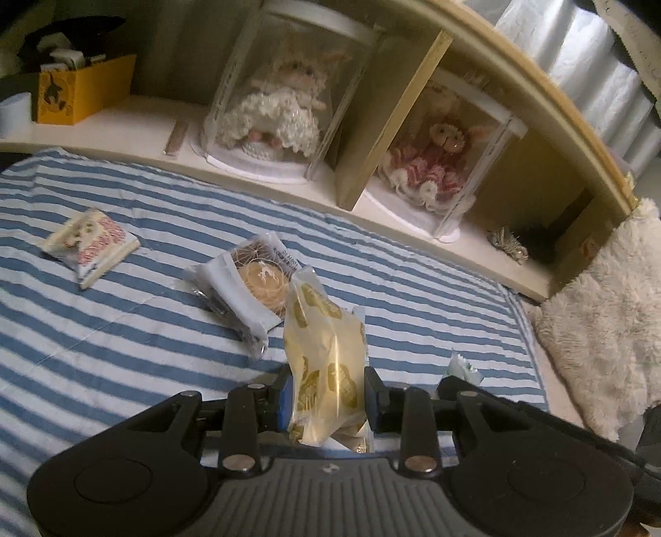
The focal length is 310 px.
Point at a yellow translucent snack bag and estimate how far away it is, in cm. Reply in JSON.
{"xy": [324, 355], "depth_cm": 12.9}
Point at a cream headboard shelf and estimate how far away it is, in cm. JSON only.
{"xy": [289, 181], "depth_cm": 35.7}
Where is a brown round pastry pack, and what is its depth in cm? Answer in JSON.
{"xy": [248, 289], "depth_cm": 21.9}
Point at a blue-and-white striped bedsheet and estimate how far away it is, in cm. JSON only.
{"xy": [123, 331], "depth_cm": 18.2}
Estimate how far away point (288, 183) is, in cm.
35.4
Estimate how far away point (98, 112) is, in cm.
31.4
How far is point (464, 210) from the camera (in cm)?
42.4
